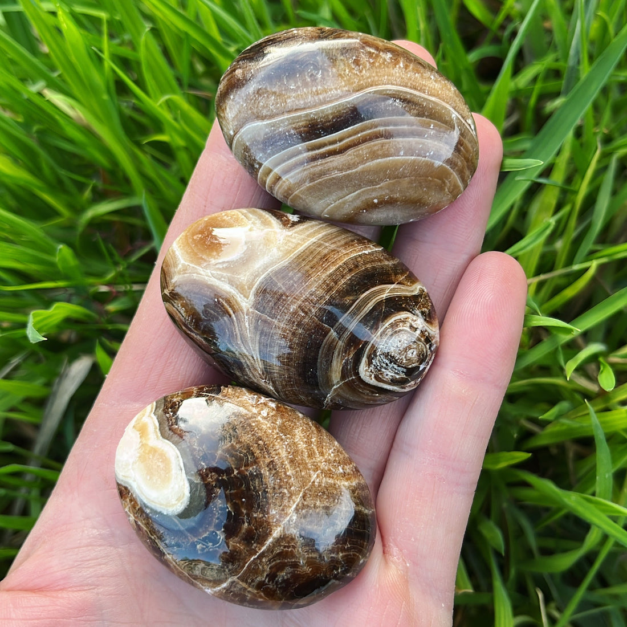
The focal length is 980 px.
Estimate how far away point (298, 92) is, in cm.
20.2
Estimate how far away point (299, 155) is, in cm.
20.5
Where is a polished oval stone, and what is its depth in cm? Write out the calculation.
Pixel: (300, 308)
Edge pixels: (165, 257), (432, 357)
Size in pixels = √((432 - 165)² + (357 - 257)²) = 285 px
Actual size ≈ 5.9 cm
Depth = focal length × actual size / size in pixels = 980 × 5.9 / 285 = 20.3 cm
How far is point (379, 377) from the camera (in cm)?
20.3
